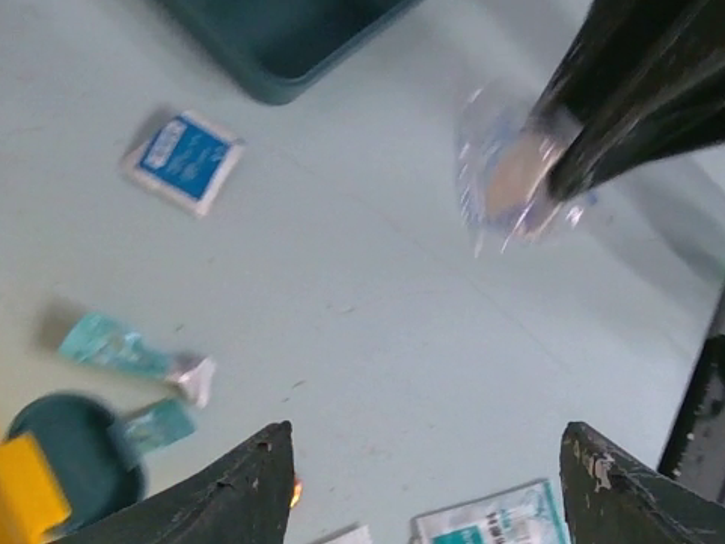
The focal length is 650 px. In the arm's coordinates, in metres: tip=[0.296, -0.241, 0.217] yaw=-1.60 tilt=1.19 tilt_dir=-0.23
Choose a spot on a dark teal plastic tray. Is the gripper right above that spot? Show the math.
Dark teal plastic tray: at (278, 36)
Going straight down, the gripper lands at: (245, 493)
Error right in the image ≈ -0.004 m
Error up in the image ≈ 0.272 m
Image right, in the arm's axes = (cos(yaw), sin(yaw)) = (cos(-1.60), sin(-1.60)) = (-0.029, -1.000)
Image up, in the arm's axes = (-sin(yaw), cos(yaw)) = (1.000, -0.029)
Move = error right × image right + error up × image up = -0.004 × (-0.029, -1.000) + 0.272 × (1.000, -0.029) = (0.272, -0.004) m
New position = tip + move = (0.296, -0.241) + (0.272, -0.004) = (0.568, -0.245) m
Length of the move = √(0.272² + (-0.004)²) = 0.272 m
Lined up (within 0.02 m)? 0.272 ≥ 0.02, so no
